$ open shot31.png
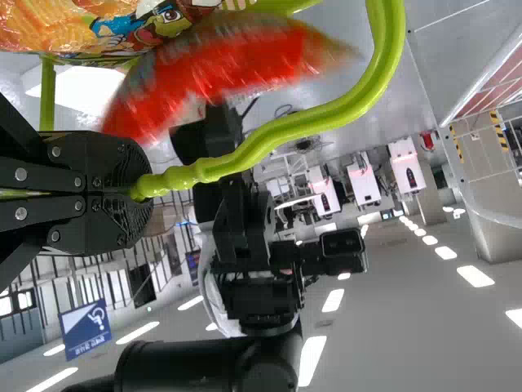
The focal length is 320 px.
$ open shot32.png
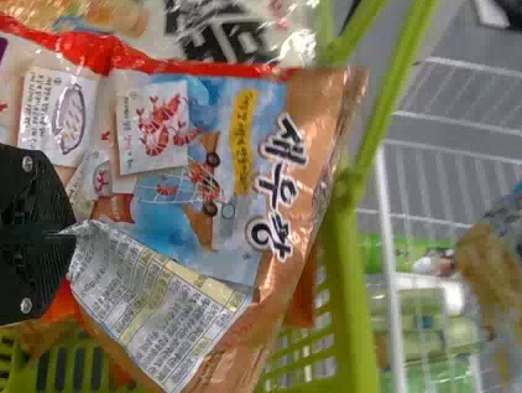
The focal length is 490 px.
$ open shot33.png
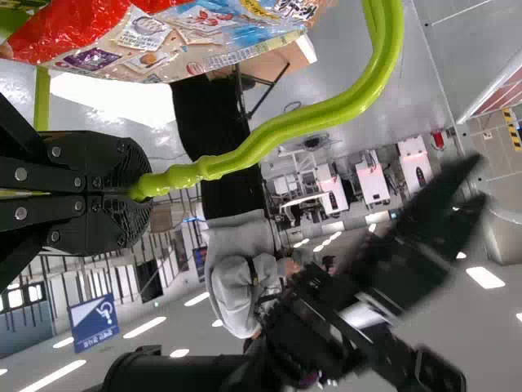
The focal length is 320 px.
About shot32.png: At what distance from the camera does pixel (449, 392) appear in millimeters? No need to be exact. Roughly 637 mm from the viewpoint.
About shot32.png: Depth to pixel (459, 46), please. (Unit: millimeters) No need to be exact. Estimated at 1872 mm.
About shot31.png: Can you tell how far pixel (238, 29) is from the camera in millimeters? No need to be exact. About 217 mm.
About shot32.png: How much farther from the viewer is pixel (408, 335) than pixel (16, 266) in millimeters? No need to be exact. Roughly 512 mm farther from the camera.
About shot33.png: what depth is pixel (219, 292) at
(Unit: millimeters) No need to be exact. The camera is 1439 mm from pixel (219, 292).
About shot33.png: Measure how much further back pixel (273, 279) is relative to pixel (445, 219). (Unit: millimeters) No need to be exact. By about 1240 mm.
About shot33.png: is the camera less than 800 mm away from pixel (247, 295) No
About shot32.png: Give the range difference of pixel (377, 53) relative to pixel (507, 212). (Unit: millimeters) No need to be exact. 1248 mm more distance.
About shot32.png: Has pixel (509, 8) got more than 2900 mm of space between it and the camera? No
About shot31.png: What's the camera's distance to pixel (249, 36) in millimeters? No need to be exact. Its depth is about 214 mm.
